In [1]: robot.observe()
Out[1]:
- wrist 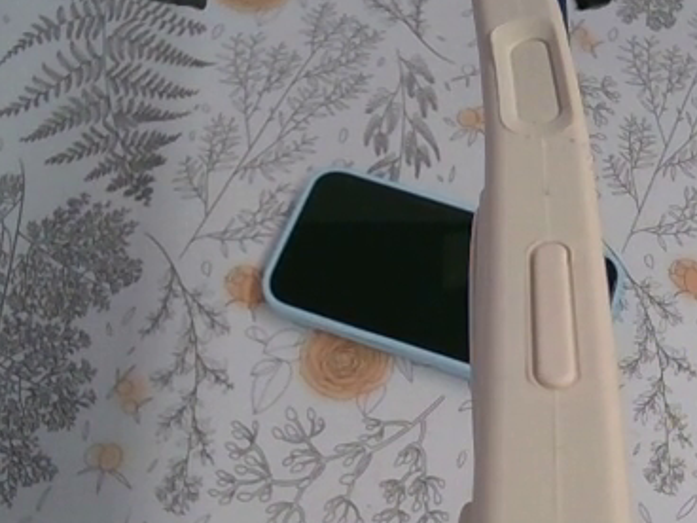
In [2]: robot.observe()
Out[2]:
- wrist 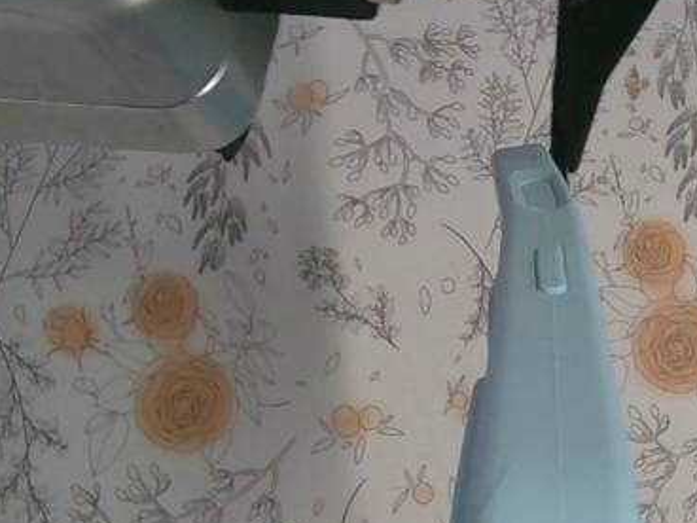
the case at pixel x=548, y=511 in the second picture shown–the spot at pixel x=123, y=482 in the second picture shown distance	12.2 inches
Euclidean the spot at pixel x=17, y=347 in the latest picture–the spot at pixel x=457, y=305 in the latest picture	7.0 inches
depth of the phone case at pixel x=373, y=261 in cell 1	14.6 inches
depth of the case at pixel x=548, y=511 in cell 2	2.4 inches
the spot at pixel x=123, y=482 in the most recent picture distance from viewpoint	13.6 inches
